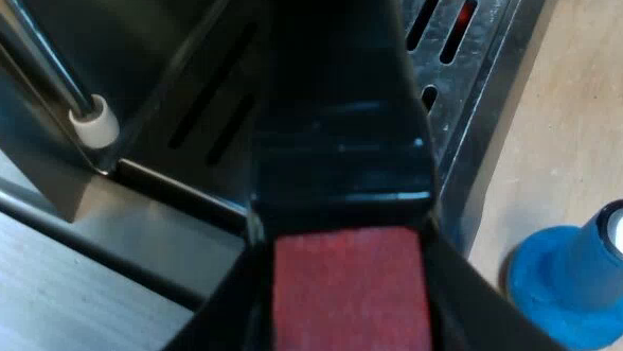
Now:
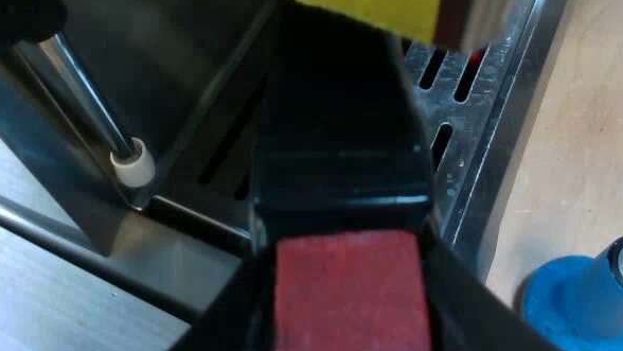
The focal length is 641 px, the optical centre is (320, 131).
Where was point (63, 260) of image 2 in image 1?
[25, 226]
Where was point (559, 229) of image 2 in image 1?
[549, 199]
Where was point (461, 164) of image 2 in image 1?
[445, 128]
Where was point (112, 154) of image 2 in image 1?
[71, 111]
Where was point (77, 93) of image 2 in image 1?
[26, 42]
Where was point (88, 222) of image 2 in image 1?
[50, 186]
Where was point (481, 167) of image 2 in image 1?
[466, 130]
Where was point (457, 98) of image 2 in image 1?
[442, 59]
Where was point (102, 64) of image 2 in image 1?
[56, 13]
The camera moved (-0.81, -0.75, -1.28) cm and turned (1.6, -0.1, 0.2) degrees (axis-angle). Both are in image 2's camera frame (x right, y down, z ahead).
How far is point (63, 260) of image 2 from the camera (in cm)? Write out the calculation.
Same point in image 1: (25, 226)
Lens distortion: small
Without the rotation = (25, 226) rotated by (-1.6, 0.1, -0.2) degrees = (25, 245)
Disparity in x = 25 − 63 = -38 px
Pixels from centre = 25 − 320 = -295 px
Depth = (focal length × move right − pixels from centre × move ahead) / disparity = (641 × (-0.81) − (-295) × (-1.28)) / (-38) = (-519.21 − 377.6) / (-38) = -896.81 / (-38) = 23.6 cm
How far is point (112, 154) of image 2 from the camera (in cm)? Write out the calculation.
Same point in image 1: (71, 111)
Lens distortion: small
Without the rotation = (71, 111) rotated by (-1.6, 0.1, -0.2) degrees = (72, 130)
Disparity in x = 72 − 112 = -40 px
Pixels from centre = 72 − 320 = -248 px
Depth = (focal length × move right − pixels from centre × move ahead) / disparity = (641 × (-0.81) − (-248) × (-1.28)) / (-40) = (-519.21 − 317.44) / (-40) = -836.65 / (-40) = 20.9 cm
